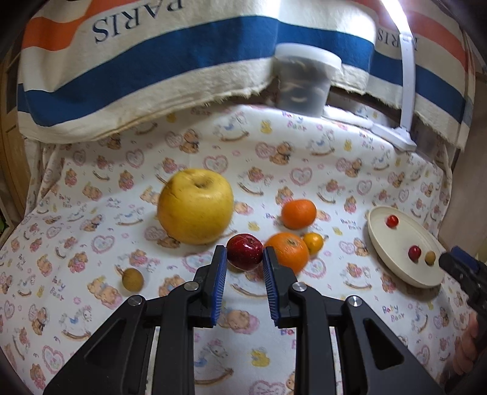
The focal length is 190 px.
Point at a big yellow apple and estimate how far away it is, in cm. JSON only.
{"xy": [195, 207], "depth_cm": 17.6}
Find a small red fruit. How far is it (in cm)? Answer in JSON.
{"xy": [393, 221], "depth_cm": 26.9}
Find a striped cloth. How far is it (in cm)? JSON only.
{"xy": [152, 55], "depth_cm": 14.9}
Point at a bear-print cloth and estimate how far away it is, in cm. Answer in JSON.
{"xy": [93, 225], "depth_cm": 20.6}
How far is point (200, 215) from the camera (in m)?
0.178
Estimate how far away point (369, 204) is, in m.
0.309
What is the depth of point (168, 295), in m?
0.071
